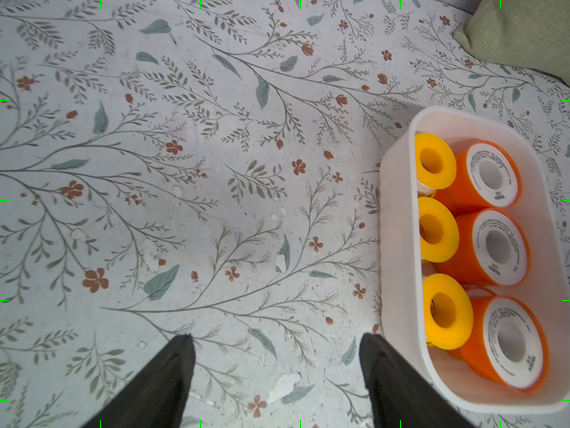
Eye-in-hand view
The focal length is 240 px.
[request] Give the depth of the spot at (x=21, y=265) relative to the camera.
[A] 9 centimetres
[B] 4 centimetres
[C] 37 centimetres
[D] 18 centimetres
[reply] D
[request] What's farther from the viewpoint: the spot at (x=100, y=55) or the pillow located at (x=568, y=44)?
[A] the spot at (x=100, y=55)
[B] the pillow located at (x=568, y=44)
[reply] B
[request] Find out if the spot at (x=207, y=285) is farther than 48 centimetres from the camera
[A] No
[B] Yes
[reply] A
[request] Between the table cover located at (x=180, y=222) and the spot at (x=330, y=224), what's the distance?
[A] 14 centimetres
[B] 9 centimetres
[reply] A
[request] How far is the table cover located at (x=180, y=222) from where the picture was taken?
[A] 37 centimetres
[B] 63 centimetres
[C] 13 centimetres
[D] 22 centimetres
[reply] D
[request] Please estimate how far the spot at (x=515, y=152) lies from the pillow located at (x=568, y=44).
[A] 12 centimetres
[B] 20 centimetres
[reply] B
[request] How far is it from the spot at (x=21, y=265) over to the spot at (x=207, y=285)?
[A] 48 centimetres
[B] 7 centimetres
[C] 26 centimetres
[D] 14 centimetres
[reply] D
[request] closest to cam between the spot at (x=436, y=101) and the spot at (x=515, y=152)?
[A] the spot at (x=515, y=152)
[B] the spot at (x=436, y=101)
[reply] A
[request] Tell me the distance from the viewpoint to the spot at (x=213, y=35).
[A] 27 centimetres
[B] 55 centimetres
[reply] A
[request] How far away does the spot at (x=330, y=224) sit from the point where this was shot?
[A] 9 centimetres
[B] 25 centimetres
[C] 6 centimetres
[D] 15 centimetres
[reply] B
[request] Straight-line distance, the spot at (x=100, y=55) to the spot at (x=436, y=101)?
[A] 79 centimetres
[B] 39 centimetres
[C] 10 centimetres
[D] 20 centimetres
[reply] B
